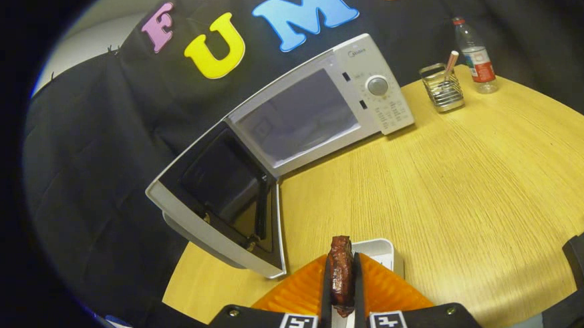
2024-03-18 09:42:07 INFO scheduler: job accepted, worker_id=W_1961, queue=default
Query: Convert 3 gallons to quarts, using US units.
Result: 12 quarts
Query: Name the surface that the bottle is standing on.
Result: a light wooden table
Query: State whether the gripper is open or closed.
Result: closed around a brown object
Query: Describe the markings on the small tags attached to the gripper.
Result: black and white square patterns
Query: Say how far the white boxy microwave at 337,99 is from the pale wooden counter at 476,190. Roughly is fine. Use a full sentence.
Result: The estimated distance from the pale wooden counter at 476,190 to the white boxy microwave at 337,99 is 35 centimetres.
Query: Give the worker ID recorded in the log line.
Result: W_1961
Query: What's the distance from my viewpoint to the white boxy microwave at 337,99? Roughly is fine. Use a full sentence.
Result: The white boxy microwave at 337,99 lies at roughly 45 centimetres from the camera.
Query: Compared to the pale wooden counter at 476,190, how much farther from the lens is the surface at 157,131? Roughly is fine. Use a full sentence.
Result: Measured from the camera, the surface at 157,131 sits behind the pale wooden counter at 476,190 by 88 centimetres.
